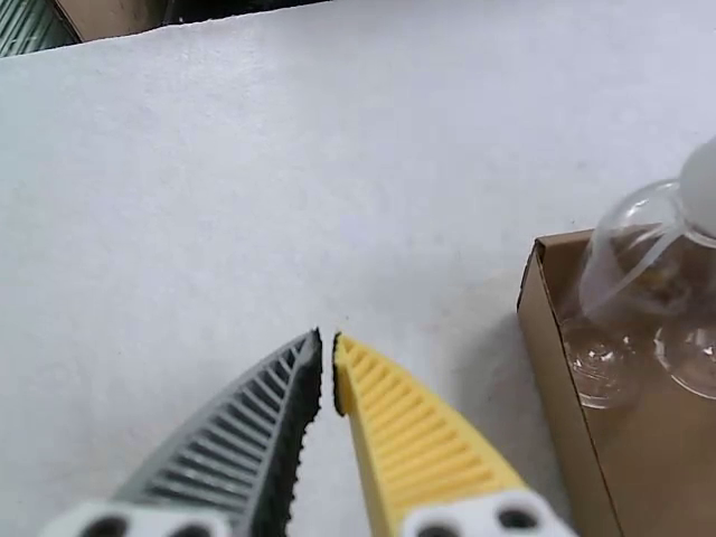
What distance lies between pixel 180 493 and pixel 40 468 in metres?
0.184

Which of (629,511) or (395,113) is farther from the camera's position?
(395,113)

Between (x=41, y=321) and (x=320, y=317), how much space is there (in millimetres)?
154

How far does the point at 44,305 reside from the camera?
27.7 centimetres

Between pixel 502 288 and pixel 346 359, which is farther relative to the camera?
pixel 502 288

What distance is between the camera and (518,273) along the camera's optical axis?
23.9 centimetres

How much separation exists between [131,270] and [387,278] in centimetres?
14.5

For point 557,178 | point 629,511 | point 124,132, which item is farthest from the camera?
point 124,132

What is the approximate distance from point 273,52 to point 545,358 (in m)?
0.311

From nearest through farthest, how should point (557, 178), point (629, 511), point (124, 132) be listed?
point (629, 511)
point (557, 178)
point (124, 132)

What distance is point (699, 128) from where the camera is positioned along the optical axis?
0.267 meters

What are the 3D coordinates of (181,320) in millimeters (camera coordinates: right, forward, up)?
(-88, 257, -25)

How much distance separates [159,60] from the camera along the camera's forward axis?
406mm

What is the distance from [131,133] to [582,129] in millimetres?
295

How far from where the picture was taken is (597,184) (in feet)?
0.851

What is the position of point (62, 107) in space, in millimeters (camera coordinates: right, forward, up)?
(-228, 394, 127)

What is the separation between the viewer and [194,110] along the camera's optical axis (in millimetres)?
362

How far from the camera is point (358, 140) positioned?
31.1cm

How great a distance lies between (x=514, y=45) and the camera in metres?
0.332

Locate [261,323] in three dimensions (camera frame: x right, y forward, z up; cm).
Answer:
(-4.6, 24.7, -2.6)

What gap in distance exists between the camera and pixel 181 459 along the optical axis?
9.1cm

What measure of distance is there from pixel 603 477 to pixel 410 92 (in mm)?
257
